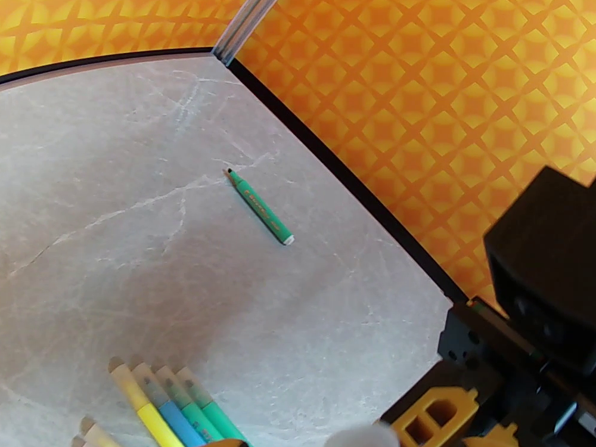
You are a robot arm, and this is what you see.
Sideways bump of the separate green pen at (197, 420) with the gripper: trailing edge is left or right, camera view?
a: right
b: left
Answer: a
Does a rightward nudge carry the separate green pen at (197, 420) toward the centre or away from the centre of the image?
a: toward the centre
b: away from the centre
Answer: a
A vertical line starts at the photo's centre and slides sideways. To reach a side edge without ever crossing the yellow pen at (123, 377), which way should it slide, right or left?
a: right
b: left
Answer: a
